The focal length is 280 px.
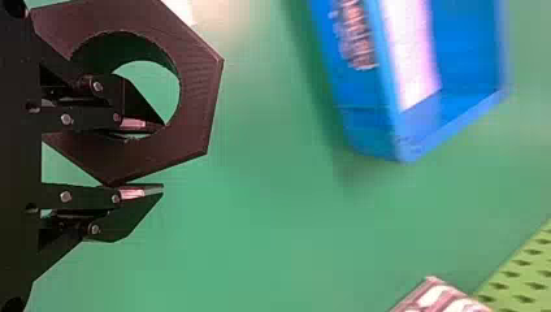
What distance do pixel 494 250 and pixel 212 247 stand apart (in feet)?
2.280

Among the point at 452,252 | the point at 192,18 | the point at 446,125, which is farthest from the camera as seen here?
the point at 452,252

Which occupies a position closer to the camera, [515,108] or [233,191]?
[233,191]

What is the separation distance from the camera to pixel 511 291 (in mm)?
639

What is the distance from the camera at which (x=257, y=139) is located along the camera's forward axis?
1.205 feet

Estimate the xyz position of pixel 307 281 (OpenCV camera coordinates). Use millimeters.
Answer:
(49, 196, 447)

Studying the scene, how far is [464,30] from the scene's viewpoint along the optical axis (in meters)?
0.411

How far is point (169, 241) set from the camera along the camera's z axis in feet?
1.116

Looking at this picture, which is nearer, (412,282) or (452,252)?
(412,282)

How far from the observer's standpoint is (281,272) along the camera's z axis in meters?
0.422

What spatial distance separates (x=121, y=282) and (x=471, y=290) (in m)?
0.744

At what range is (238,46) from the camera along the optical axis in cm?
33.5

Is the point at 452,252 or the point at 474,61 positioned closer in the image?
the point at 474,61

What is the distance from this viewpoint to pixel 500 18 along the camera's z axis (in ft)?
1.242

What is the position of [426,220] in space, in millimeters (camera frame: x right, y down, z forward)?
(296, 122, 549)

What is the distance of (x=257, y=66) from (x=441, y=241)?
519 mm

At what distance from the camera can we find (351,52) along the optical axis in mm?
349

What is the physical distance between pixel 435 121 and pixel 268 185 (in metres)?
0.248

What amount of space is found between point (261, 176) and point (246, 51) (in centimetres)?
16.0

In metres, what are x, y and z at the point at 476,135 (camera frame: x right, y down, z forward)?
(0.407, -0.047, 0.568)

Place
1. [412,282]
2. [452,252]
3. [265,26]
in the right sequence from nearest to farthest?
[265,26], [412,282], [452,252]

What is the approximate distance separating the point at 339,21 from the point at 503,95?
0.279 meters

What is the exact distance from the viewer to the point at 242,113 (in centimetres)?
35.2
